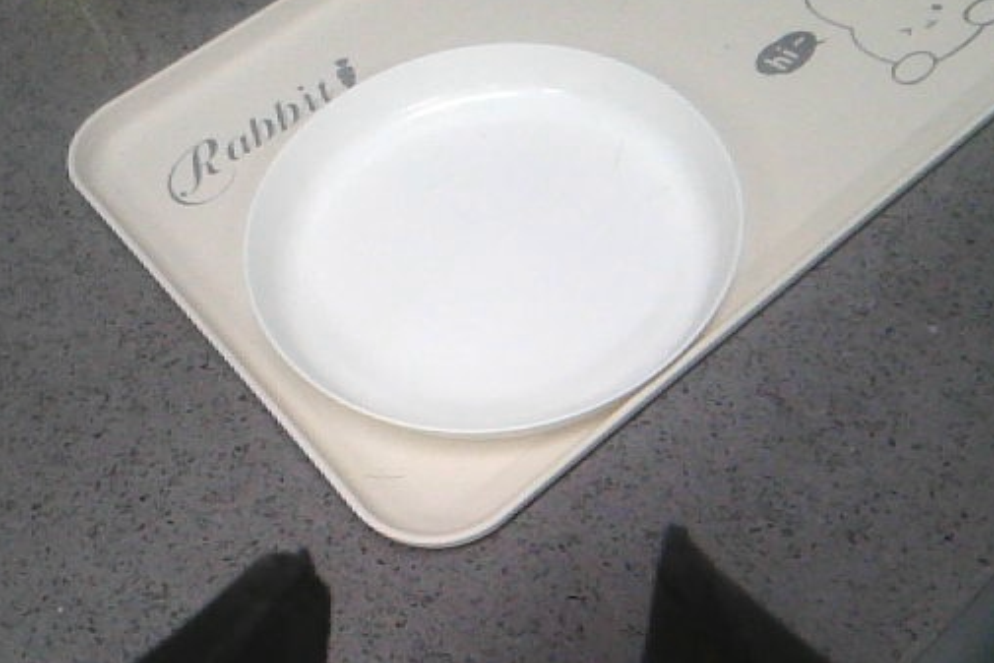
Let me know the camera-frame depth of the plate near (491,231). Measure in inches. 14.7in
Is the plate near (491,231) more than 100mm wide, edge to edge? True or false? True
